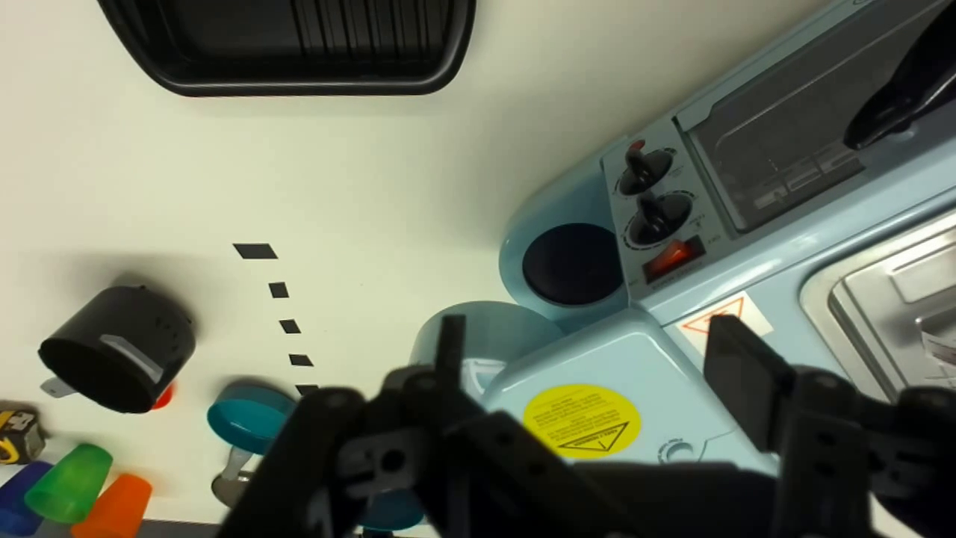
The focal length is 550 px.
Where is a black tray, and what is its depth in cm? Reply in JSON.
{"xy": [217, 47], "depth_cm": 40.9}
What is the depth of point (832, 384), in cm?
12.4
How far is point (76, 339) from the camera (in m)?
0.48
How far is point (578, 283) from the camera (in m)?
0.47
